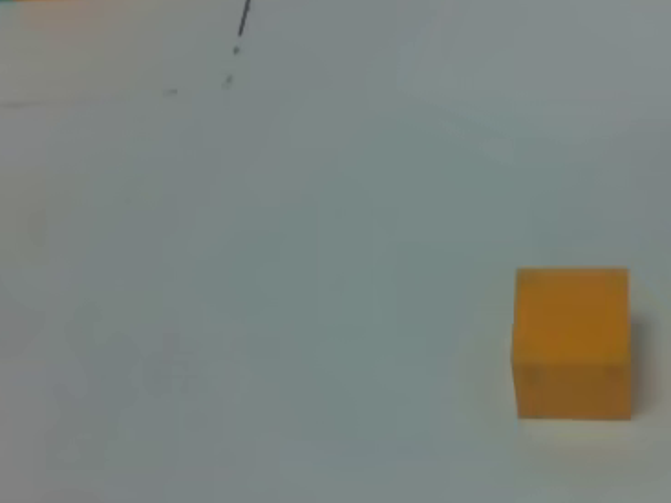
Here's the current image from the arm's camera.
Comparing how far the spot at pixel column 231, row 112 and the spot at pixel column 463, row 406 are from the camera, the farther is the spot at pixel column 231, row 112.
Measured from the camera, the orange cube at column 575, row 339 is 373 millimeters away.
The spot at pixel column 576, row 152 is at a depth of 477 millimeters.
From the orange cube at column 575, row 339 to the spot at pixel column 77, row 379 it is 198 millimeters.
